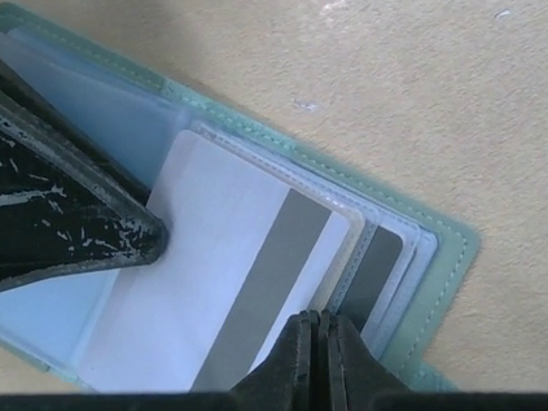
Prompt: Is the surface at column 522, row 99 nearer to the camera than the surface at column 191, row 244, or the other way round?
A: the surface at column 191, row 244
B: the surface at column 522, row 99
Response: B

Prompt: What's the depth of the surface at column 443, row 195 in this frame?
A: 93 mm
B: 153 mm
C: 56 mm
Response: B

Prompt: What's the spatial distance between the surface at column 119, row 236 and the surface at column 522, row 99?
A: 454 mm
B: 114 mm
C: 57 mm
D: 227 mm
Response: B

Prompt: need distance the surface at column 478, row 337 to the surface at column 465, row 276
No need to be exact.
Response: 18 mm

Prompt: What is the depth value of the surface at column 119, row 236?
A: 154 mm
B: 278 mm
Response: A

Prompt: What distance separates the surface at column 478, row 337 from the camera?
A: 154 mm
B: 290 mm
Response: A

